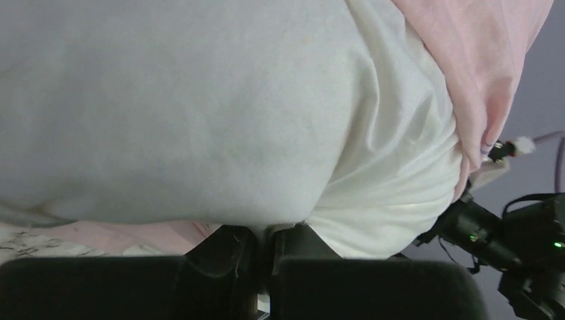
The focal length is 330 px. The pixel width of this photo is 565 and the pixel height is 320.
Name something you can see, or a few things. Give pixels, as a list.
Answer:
- white pillow (190, 99)

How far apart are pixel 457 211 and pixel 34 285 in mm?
397

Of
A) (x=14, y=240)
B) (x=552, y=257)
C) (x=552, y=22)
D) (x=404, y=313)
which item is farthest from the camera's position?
(x=552, y=22)

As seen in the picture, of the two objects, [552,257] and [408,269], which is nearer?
[408,269]

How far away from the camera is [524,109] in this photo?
0.683m

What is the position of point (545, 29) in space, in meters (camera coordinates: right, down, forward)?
(0.526, -0.260, 0.635)

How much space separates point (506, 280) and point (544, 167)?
0.431m

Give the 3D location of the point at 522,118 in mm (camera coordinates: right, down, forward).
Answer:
(517, -89, 687)

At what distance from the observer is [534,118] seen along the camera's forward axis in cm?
67.4

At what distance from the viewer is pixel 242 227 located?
9.9cm

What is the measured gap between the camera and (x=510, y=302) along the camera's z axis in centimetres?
38.1

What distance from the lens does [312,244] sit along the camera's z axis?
86 mm

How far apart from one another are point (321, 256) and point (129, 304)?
5.3 cm

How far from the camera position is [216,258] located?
7.5 centimetres

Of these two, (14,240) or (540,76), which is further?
(540,76)

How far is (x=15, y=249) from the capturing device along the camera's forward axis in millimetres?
227

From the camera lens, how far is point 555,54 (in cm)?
63.3
